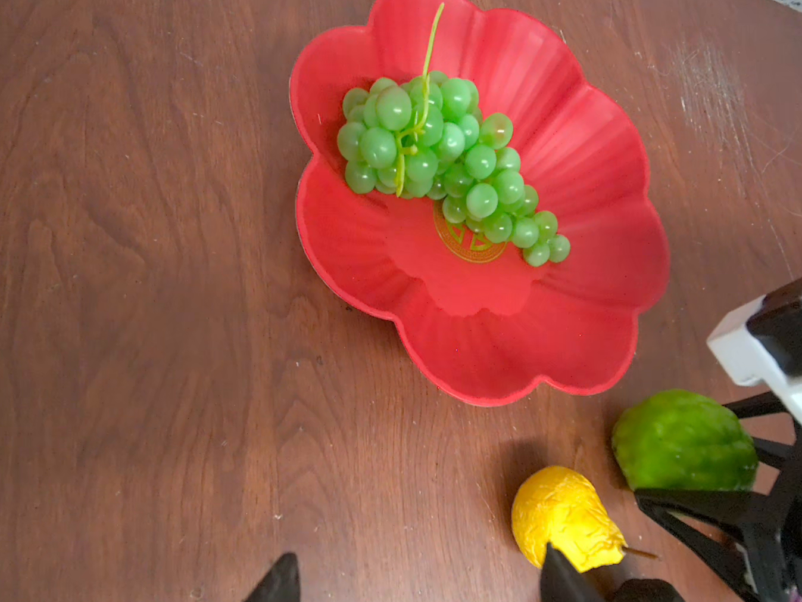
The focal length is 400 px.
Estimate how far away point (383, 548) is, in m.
0.219
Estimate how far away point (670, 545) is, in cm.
28.5
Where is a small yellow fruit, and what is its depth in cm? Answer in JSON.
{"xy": [558, 509], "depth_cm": 21.3}
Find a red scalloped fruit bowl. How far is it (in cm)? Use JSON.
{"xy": [502, 325], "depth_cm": 26.6}
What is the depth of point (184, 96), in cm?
23.4
